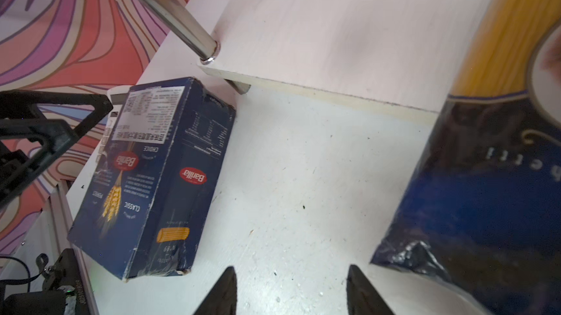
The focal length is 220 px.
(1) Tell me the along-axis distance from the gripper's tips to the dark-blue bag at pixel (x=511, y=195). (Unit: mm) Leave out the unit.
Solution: 8
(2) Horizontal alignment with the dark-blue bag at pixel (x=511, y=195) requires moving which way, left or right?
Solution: right
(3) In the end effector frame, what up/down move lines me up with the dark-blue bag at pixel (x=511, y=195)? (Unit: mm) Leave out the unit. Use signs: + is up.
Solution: +36
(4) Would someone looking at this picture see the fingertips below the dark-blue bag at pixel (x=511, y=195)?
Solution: yes
